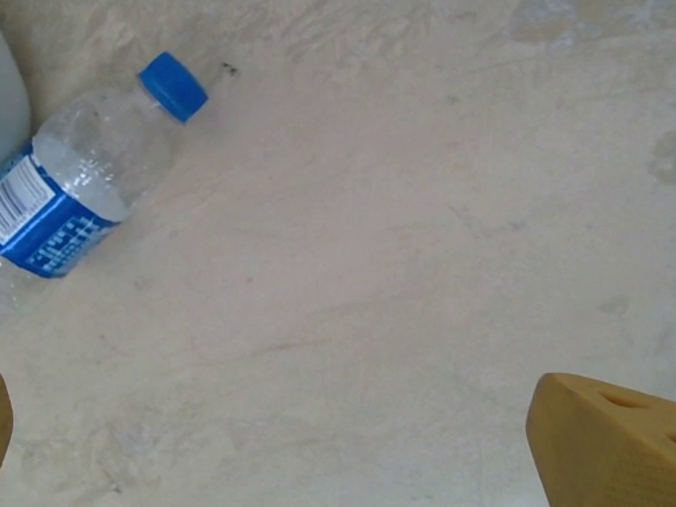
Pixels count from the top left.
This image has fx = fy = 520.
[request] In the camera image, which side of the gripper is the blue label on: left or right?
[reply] Left.
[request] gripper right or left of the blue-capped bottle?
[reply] Right.
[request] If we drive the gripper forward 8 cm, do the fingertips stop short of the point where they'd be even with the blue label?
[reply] Yes.
